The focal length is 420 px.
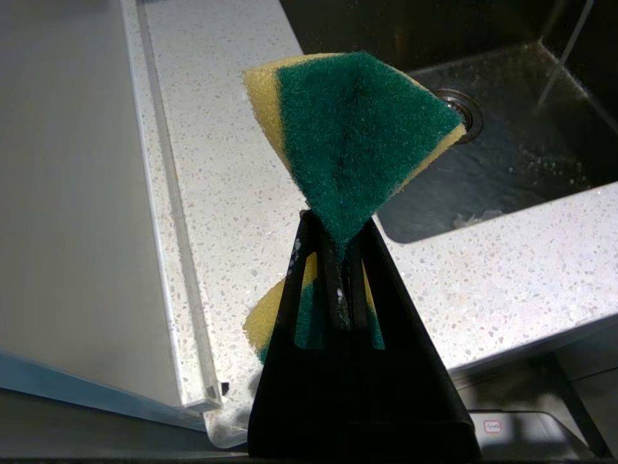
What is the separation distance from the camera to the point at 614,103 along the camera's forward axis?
0.649 m

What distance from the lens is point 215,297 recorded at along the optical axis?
11.89 inches

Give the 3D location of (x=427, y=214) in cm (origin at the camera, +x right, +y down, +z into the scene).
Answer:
(16.6, -2.5, 59.5)

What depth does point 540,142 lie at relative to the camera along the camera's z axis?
0.654 meters

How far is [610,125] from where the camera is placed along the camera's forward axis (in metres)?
0.655

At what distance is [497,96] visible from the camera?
0.697m

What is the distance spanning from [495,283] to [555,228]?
7.5 centimetres

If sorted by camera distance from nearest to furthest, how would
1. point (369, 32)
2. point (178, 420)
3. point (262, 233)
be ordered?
point (178, 420), point (262, 233), point (369, 32)

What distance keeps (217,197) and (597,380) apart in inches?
35.34

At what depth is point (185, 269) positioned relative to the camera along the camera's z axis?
0.295 meters

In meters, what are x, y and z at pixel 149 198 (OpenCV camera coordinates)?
(-0.121, -0.025, 0.314)

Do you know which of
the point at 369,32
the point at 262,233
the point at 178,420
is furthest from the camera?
the point at 369,32

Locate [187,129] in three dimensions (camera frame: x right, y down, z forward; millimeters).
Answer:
(-107, -89, 366)

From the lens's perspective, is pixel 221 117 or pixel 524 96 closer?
pixel 221 117

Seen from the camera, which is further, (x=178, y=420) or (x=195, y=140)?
(x=195, y=140)

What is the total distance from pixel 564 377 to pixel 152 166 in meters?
1.011

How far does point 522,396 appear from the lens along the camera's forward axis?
0.973m

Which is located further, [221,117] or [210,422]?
[221,117]

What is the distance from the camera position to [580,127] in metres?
0.663

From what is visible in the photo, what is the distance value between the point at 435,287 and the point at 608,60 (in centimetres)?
58.3

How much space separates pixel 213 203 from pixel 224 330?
0.338ft

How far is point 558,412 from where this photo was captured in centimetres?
94.4

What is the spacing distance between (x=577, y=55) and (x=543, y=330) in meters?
0.605
